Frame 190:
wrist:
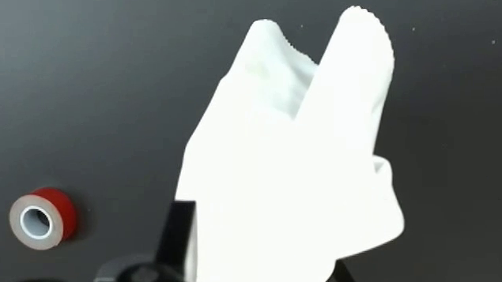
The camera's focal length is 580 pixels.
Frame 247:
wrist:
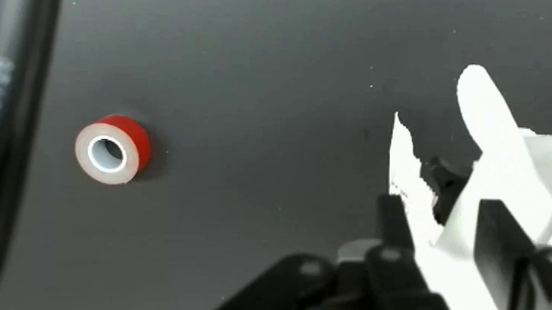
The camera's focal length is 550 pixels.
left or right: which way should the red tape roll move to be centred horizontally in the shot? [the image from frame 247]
Right.
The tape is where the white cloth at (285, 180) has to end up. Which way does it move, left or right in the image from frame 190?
Left.
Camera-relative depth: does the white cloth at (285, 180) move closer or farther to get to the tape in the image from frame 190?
Farther.
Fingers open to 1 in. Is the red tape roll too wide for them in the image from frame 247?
Yes.
